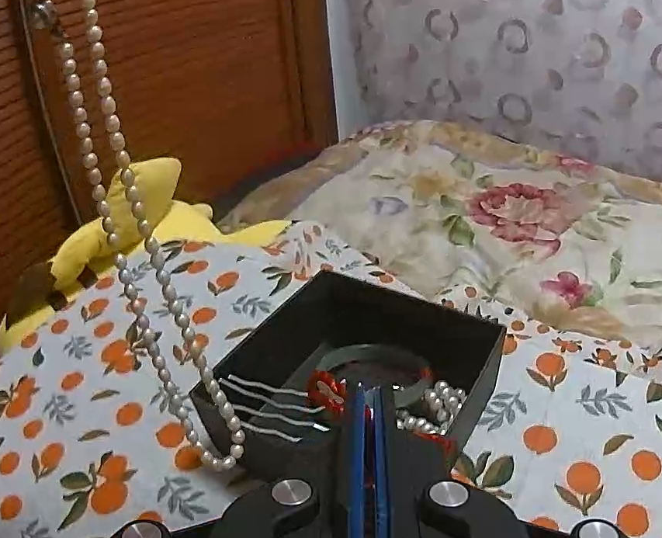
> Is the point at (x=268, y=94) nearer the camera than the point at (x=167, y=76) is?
no
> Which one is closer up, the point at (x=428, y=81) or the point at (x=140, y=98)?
point at (x=140, y=98)
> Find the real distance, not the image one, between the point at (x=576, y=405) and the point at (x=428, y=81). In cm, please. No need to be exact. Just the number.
202
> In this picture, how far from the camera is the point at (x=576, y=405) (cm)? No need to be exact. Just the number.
27
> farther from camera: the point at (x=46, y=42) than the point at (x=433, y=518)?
yes
